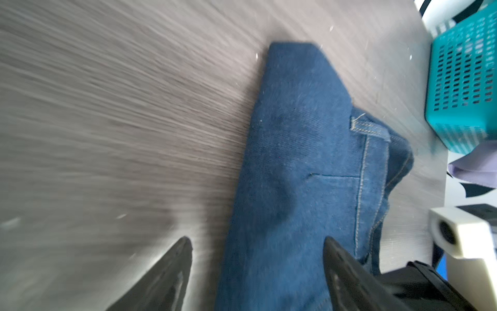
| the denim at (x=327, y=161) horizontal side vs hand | Right |
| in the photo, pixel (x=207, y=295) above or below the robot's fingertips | Below |
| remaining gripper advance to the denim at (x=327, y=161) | 5 centimetres |
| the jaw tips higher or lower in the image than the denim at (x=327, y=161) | Lower |
